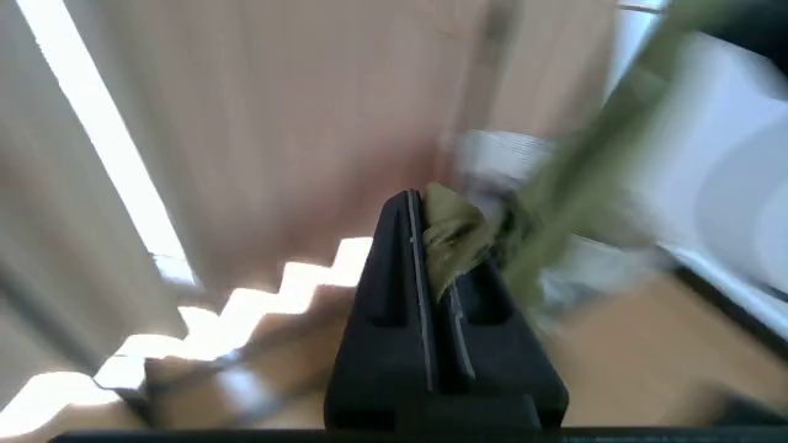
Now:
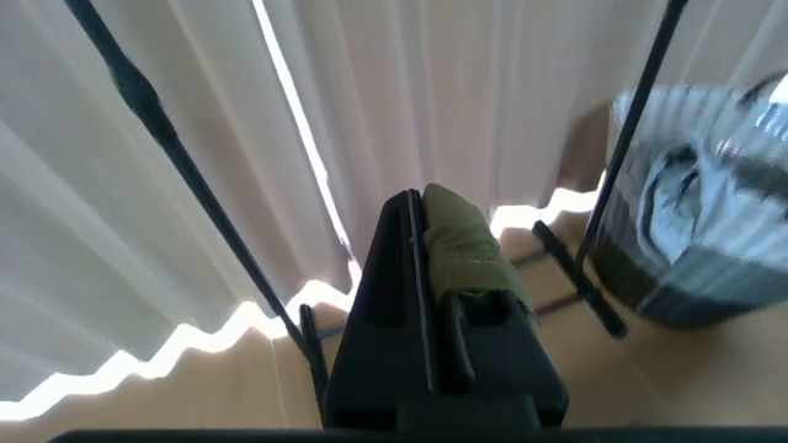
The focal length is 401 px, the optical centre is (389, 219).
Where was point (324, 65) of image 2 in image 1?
[140, 95]
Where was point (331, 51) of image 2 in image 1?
[149, 80]
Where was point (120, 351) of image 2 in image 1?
out of view
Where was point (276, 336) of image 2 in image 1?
[89, 405]
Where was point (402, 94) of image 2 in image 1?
[236, 130]
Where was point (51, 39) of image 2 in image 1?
out of view
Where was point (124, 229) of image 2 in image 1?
out of view
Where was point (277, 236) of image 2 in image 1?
[88, 285]
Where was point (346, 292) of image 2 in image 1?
[183, 341]
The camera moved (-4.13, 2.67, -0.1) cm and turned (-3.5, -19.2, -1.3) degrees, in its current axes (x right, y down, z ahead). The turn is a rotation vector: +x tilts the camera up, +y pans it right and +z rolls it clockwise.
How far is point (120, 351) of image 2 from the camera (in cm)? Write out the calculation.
Same point in image 1: out of view, so can't triangulate
Estimated depth ~ 100.0 cm
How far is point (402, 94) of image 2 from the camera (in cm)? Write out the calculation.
Same point in image 1: (236, 130)
Lens distortion: small
Corrected for the turn = (236, 130) rotated by (3.5, 19.2, 1.3) degrees = (378, 109)
Parallax in x = 378 - 402 = -24 px
Pixels from centre = 378 - 389 = -11 px
Depth = (focal length * move right - pixels from centre * move ahead) / parallax = (401 * (-4.13) - (-11) * (-0.1)) / (-24) = (-1656.13 - 1.1) / (-24) = -1657.23 / (-24) = 69.1 cm
